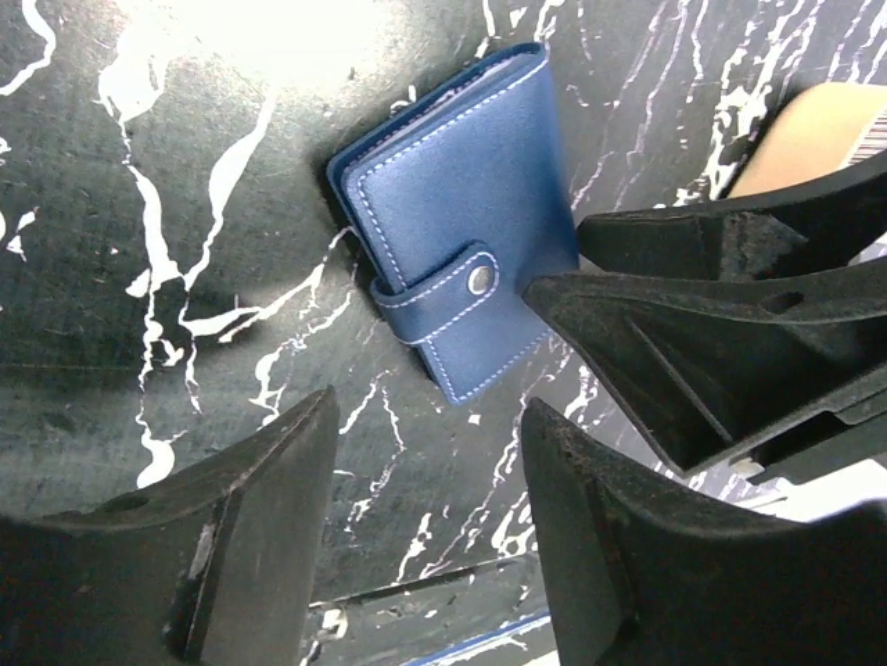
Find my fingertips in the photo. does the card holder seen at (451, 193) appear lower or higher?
higher
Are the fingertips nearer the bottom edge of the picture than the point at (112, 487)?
no
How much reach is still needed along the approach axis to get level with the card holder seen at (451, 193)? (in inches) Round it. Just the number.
2
